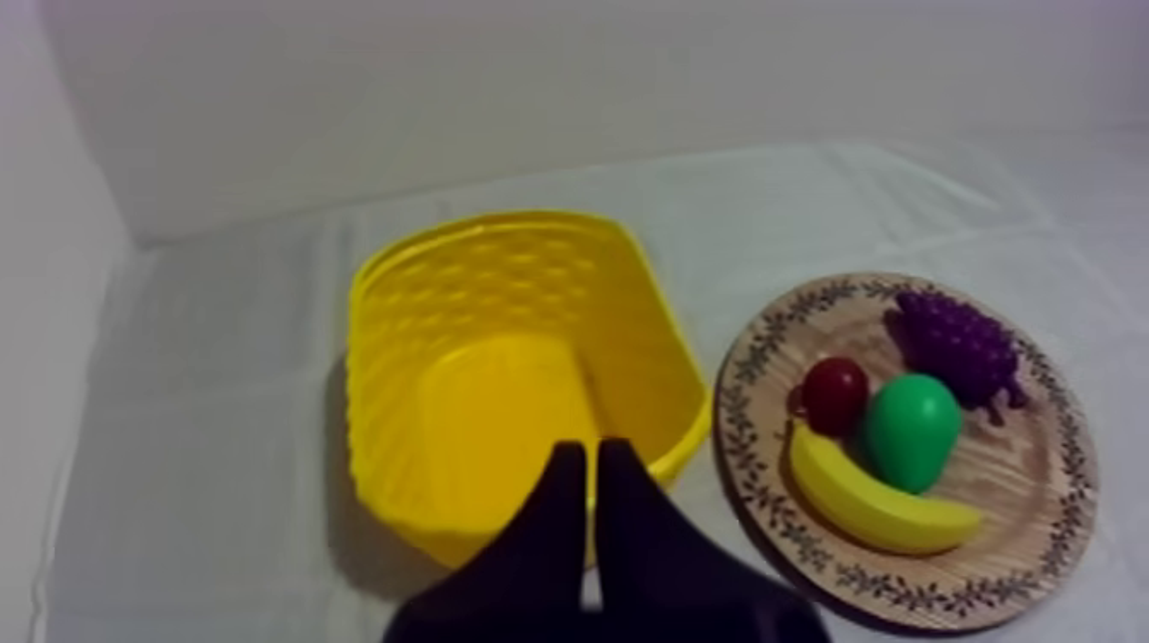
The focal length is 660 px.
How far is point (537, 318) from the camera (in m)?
0.517
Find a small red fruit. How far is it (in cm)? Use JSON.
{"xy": [835, 385], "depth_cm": 43.1}
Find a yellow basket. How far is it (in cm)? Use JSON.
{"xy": [517, 348], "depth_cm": 51.5}
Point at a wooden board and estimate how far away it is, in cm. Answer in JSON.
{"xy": [1023, 462], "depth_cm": 42.1}
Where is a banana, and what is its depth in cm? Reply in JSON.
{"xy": [903, 524], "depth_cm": 36.3}
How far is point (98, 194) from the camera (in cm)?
55.4
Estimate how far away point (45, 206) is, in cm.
45.0
